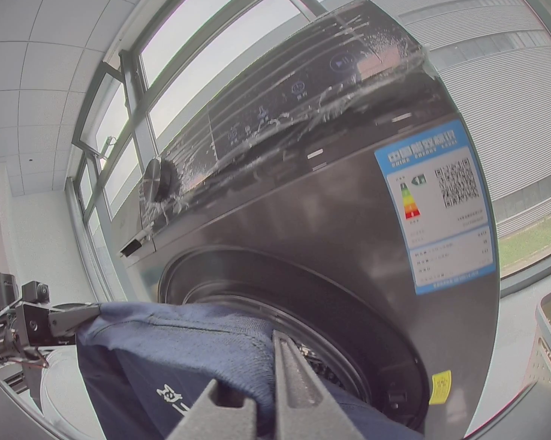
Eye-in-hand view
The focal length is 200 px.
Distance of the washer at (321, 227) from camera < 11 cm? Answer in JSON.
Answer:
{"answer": false}
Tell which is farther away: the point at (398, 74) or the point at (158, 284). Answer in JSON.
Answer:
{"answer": "point at (158, 284)"}
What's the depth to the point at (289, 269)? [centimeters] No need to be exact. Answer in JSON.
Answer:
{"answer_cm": 17}
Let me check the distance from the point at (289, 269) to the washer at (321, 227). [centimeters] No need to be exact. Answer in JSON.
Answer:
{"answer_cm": 5}
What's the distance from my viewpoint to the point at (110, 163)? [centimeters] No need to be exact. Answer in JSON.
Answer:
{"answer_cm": 179}
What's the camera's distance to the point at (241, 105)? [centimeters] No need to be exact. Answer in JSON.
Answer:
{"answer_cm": 16}
